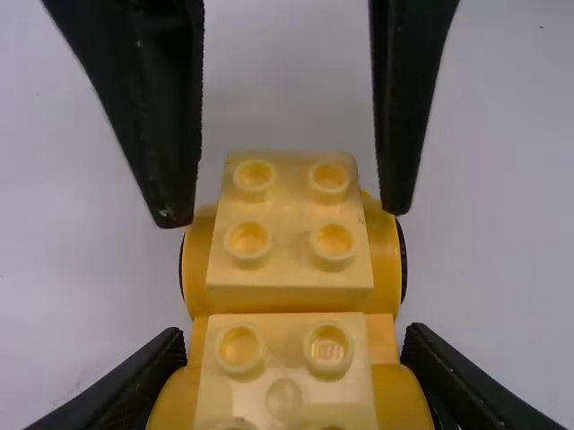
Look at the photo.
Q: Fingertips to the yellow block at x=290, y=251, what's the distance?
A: Approx. 3.7 centimeters
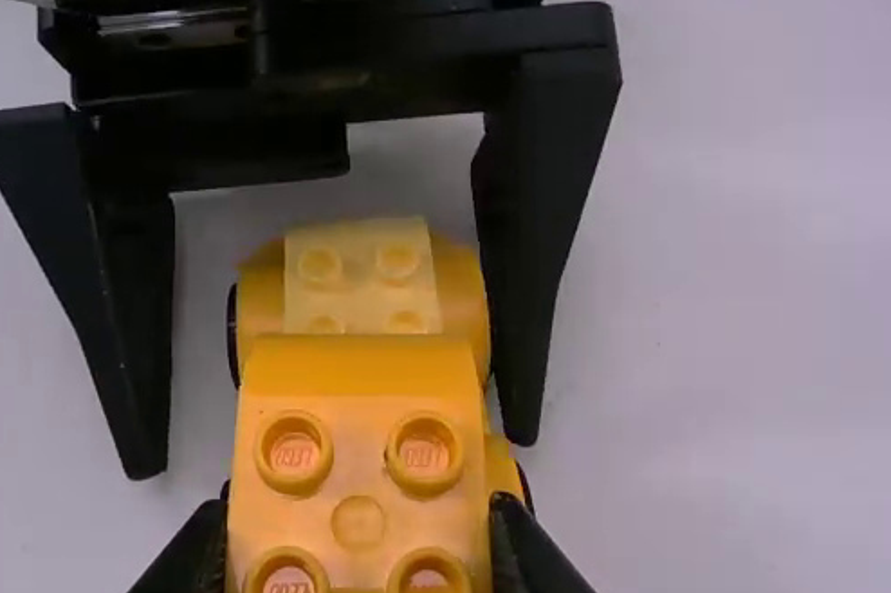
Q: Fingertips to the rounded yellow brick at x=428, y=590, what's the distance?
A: Approx. 1.6 centimeters
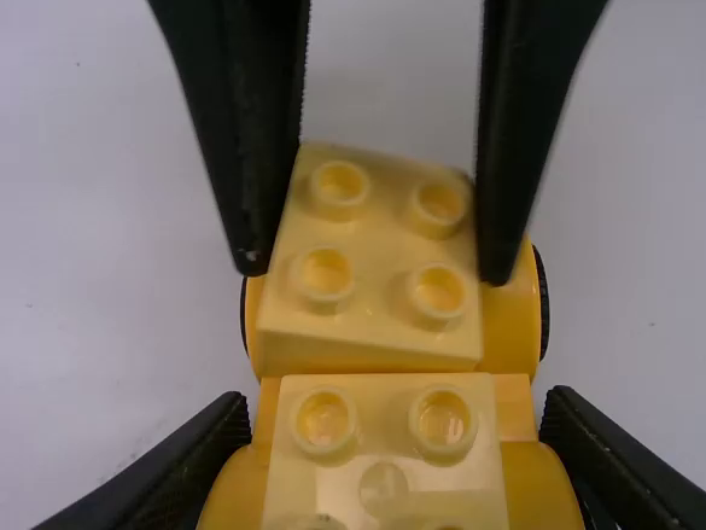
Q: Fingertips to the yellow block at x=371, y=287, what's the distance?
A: Approx. 3.7 centimeters
